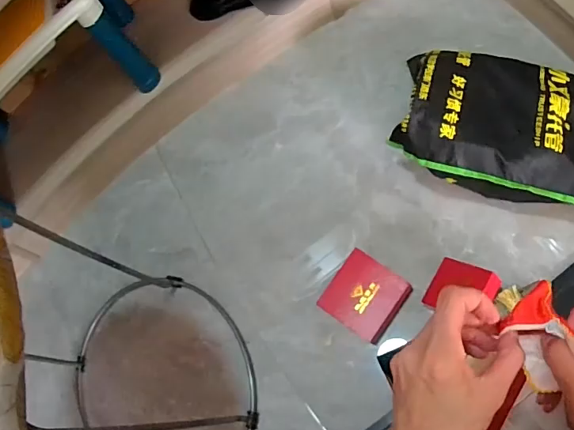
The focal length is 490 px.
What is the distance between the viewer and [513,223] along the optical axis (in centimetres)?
62.6

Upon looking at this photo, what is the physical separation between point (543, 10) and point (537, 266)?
0.44 metres

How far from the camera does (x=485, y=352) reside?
331mm

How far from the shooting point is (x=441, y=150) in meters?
0.57

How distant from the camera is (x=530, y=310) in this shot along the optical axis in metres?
0.31

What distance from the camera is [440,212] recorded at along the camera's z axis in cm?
66.4

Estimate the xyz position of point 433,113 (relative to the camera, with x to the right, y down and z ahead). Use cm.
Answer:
(17.6, -12.7, 57.7)

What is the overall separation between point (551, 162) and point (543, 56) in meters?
0.28

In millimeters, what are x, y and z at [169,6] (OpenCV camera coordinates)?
(-253, -380, 850)

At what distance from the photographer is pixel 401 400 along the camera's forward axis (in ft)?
0.97

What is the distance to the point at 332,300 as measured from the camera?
25.72 inches

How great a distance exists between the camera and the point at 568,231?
0.60 meters

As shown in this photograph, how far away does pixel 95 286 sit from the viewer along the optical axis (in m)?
0.80

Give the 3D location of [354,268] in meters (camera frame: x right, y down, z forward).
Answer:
(0.091, 0.072, 0.651)
